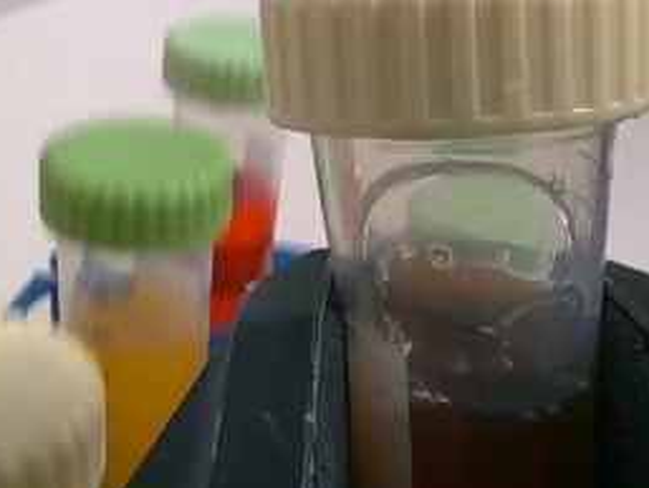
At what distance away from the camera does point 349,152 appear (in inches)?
3.13

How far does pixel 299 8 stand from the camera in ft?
0.255

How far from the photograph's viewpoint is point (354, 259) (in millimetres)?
84

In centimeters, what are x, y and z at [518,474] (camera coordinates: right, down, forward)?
(1.6, 1.9, 8.1)

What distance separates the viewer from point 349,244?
0.084m

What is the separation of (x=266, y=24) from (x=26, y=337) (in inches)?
2.84

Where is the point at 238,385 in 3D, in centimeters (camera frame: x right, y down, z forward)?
(-0.6, 1.0, 7.3)

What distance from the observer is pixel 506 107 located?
0.240 ft

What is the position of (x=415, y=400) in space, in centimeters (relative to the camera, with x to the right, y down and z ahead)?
(0.7, 1.3, 8.2)

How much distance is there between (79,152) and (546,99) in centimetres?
12.8

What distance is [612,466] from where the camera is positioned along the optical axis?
0.080 m

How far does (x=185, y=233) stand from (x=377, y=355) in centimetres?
11.0

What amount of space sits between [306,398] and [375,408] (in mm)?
15

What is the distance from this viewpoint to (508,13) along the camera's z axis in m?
0.071

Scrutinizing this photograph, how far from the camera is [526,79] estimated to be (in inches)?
2.86

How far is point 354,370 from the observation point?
8.5 cm
